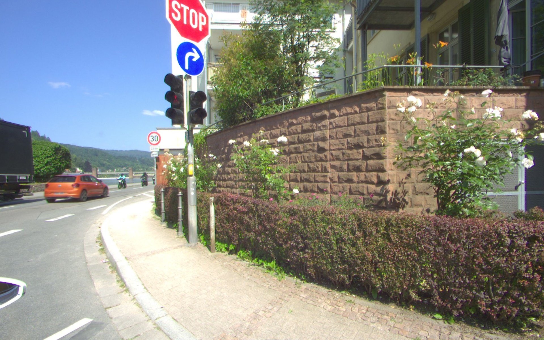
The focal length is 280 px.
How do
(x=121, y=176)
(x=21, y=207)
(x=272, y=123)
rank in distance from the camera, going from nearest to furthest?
1. (x=272, y=123)
2. (x=21, y=207)
3. (x=121, y=176)

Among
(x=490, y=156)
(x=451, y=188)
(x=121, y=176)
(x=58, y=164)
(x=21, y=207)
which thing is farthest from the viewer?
(x=121, y=176)

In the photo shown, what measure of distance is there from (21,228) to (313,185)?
8.05 meters

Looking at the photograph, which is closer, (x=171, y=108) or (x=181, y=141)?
(x=171, y=108)

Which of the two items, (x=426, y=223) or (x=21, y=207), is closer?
(x=426, y=223)

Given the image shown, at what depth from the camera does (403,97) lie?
415cm

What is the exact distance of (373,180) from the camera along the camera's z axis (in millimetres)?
4291

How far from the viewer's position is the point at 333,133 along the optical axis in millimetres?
4801

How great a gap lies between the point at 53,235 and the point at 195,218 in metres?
4.32

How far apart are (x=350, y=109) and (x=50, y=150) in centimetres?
2870

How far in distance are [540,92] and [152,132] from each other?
470 inches

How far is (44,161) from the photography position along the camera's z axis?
953 inches

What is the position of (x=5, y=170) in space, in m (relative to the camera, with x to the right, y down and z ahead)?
(-12.81, -0.24, 13.35)

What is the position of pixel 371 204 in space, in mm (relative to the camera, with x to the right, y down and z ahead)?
(1278, 367, 3589)

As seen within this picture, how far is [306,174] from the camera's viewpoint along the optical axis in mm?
5308

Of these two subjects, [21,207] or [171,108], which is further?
[21,207]

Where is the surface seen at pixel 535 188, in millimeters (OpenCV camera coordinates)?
(4754, 238, 5014)

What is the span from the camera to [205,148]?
30.4 ft

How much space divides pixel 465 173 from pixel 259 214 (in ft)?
8.33

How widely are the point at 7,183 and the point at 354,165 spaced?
17.4m

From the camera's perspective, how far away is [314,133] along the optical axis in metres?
5.10

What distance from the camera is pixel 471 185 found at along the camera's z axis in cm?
250

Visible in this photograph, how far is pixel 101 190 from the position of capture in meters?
16.6
